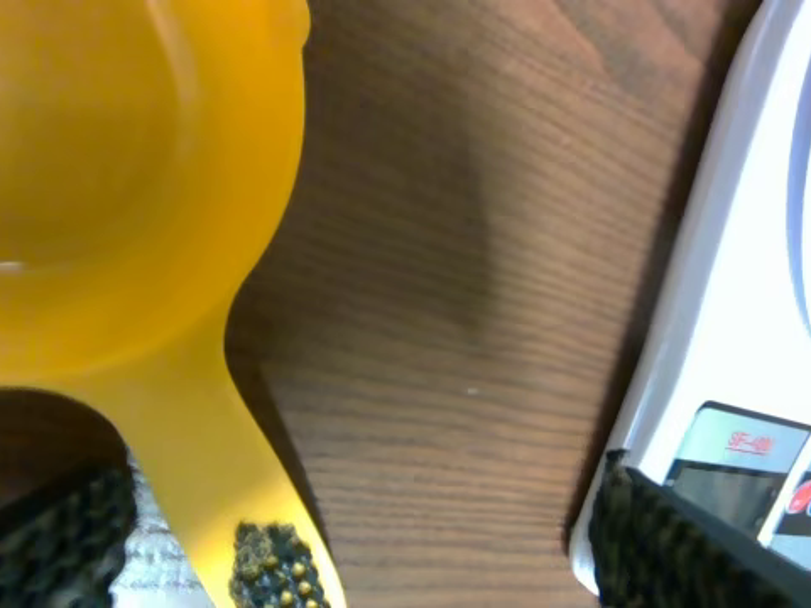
Prompt: Turning the picture 90 degrees clockwise into portrait, which half would hold the yellow scoop @ x=61, y=135, the bottom or top?
Response: Top.

Prompt: Which half of the photo would a careless crop have to discard to lose the part of the scale @ x=759, y=421, right or left?
Response: Right.

